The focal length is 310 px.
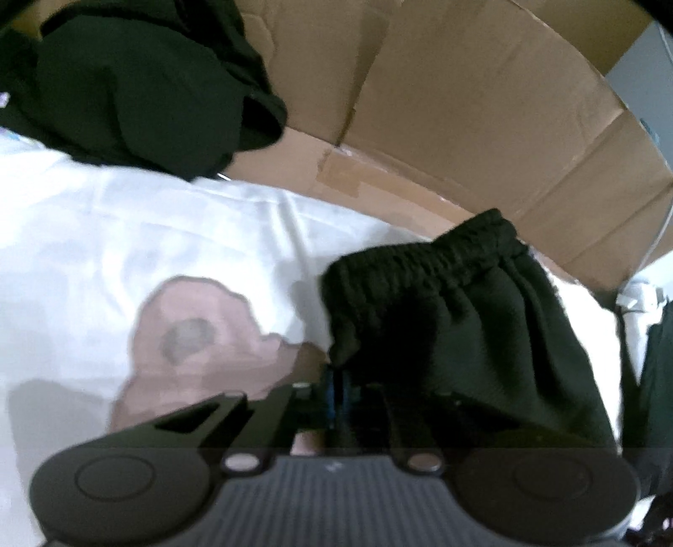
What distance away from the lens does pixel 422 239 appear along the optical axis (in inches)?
9.97

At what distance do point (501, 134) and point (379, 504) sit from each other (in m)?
0.298

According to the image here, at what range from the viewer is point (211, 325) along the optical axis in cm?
16.6

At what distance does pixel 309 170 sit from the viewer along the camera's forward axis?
0.269m

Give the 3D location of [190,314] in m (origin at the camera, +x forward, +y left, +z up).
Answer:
(0.164, 0.082, -0.010)

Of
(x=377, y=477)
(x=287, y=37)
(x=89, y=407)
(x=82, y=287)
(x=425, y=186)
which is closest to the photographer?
(x=377, y=477)

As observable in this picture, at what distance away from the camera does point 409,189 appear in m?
0.300

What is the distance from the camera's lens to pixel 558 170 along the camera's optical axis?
232 mm

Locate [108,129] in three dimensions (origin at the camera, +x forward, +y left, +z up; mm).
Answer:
(159, 166, 123)

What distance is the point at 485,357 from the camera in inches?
6.28

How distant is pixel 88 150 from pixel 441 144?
31.1 cm

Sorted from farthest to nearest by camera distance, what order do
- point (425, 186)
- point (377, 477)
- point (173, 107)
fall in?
point (425, 186) → point (173, 107) → point (377, 477)

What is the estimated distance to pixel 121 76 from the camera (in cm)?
13.8

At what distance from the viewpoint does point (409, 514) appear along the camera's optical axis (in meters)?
0.043

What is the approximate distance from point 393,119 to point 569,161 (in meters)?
0.180

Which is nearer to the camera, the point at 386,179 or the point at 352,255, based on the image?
the point at 352,255

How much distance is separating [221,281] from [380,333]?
0.316 feet

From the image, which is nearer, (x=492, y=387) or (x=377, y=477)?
(x=377, y=477)

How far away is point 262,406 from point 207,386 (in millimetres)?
79

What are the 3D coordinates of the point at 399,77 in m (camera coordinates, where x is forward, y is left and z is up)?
(0.215, -0.056, 0.188)

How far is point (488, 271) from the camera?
176 millimetres

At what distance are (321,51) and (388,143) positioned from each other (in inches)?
4.47

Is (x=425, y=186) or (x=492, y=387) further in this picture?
(x=425, y=186)
